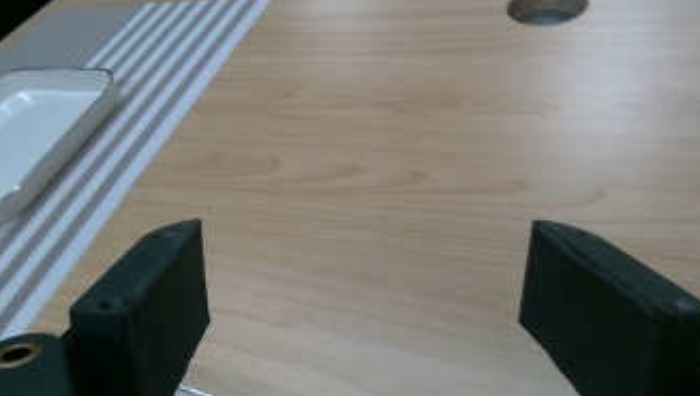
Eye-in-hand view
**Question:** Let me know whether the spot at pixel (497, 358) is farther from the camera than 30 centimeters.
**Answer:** No

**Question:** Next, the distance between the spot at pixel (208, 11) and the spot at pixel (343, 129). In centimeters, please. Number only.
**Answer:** 23.5

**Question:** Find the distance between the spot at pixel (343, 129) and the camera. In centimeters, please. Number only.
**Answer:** 27.9

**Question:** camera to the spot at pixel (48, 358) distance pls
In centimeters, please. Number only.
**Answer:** 6.1

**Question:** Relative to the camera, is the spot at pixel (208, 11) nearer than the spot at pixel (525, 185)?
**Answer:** No

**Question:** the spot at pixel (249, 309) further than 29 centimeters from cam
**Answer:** No

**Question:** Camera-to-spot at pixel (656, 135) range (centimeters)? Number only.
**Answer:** 22.9

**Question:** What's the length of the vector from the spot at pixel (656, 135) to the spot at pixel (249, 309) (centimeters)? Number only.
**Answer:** 20.9

